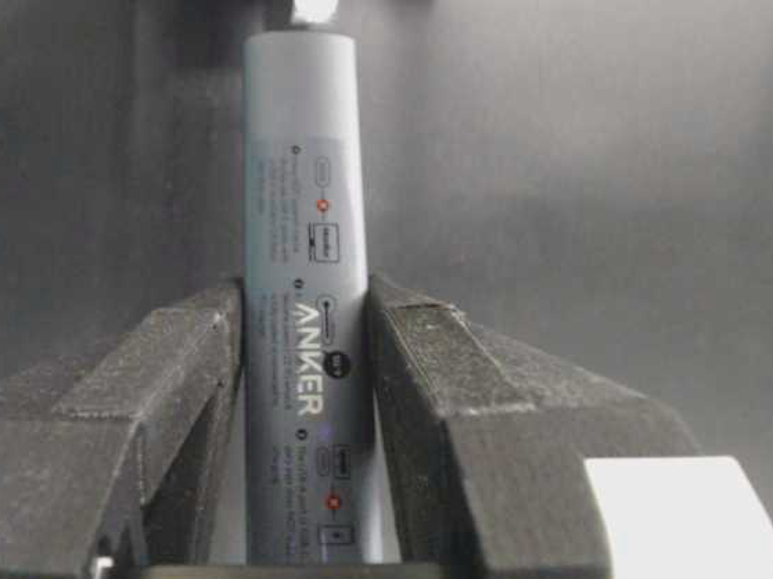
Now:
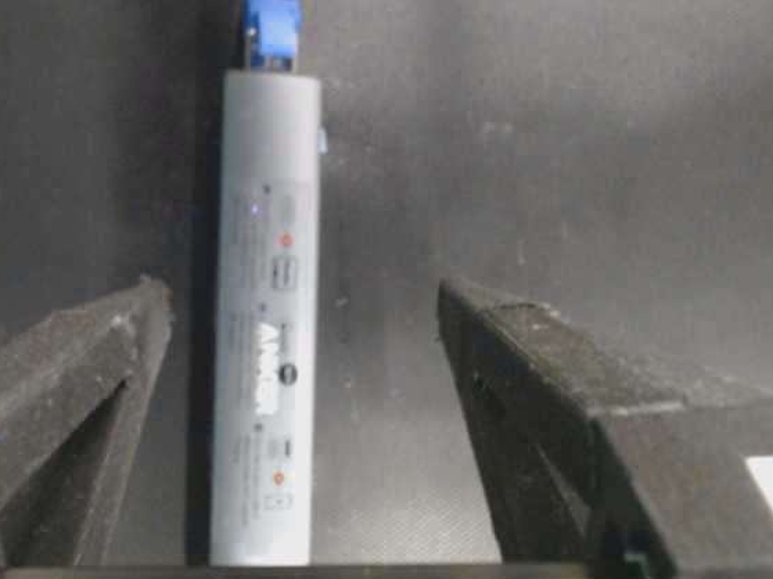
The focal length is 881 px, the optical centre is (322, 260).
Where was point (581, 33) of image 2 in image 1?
[520, 81]
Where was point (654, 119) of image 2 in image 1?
[574, 155]
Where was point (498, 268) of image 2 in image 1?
[441, 262]
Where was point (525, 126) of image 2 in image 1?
[471, 149]
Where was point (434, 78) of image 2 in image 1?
[401, 102]
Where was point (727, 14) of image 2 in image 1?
[635, 79]
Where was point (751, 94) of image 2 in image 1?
[651, 144]
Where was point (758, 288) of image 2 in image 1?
[650, 301]
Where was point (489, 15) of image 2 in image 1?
[449, 59]
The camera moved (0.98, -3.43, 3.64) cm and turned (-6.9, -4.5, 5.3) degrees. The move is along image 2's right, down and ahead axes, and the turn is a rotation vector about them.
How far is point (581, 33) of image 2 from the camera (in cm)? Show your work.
Same point in image 1: (520, 81)
Lens distortion: small
With the camera's turn undone = (520, 81) rotated by (6.9, 4.5, -5.3) degrees = (579, -60)
Disparity in y = -60 - 33 = -93 px
Pixels from centre = -60 - 260 = -320 px
Depth = (focal length × move down - pixels from centre × move ahead) / disparity = (881 × (-3.43) - (-320) × 3.64) / (-93) = (-3021.83 - (-1164.8)) / (-93) = -1857.03 / (-93) = 20.0 cm
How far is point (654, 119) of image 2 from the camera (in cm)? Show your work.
Same point in image 1: (574, 155)
Lens distortion: small
With the camera's turn undone = (574, 155) rotated by (6.9, 4.5, -5.3) degrees = (641, 14)
Disparity in y = 14 - 119 = -105 px
Pixels from centre = 14 - 260 = -246 px
Depth = (focal length × move down - pixels from centre × move ahead) / disparity = (881 × (-3.43) - (-246) × 3.64) / (-105) = (-3021.83 - (-895.44)) / (-105) = -2126.39 / (-105) = 20.3 cm
